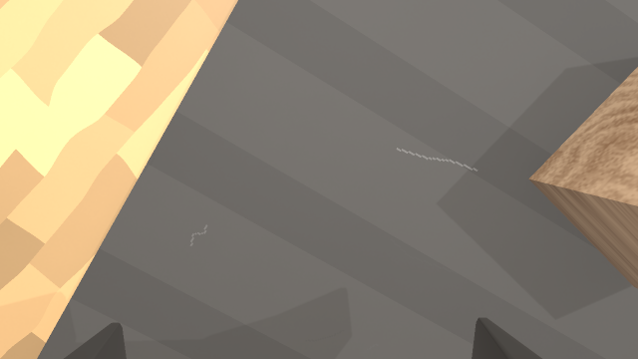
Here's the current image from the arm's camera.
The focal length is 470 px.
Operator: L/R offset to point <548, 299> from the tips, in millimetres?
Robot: 83 mm to the right
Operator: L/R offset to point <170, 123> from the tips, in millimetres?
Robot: 39 mm to the left
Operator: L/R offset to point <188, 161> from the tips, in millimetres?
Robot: 34 mm to the left
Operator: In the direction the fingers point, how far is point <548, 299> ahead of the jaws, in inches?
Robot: 1.6 in
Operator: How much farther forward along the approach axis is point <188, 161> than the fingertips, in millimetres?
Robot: 45 mm
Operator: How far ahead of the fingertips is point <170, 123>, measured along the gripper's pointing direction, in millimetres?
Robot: 47 mm
